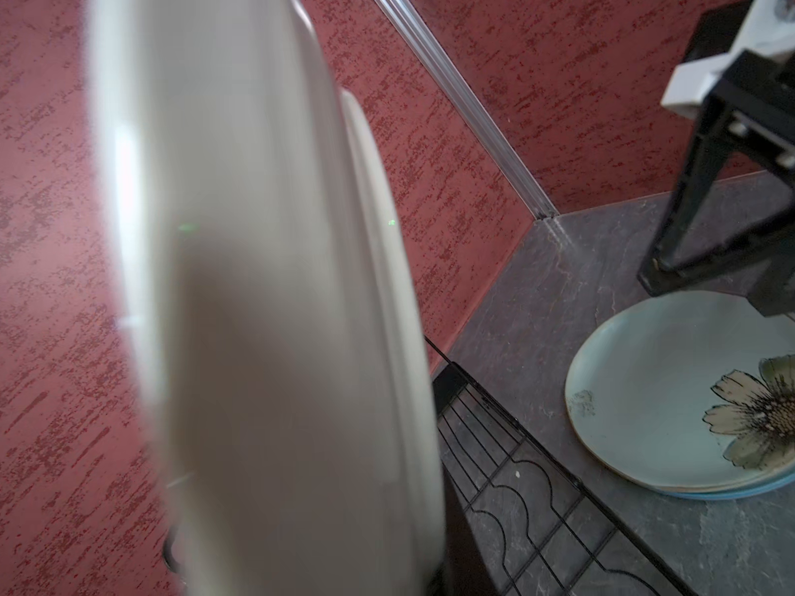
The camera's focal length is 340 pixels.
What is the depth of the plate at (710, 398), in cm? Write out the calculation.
True size ≈ 19.1 cm
Edges: (677, 495), (739, 296)
Size in the image = √((739 - 677)² + (495 - 296)²) = 208 px
Distance from the camera = focal length · true size / size in the image = 340 · 19.1 / 208 = 31.2 cm
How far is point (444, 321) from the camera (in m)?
0.716
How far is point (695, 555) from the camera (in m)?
0.257
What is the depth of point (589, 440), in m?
0.340
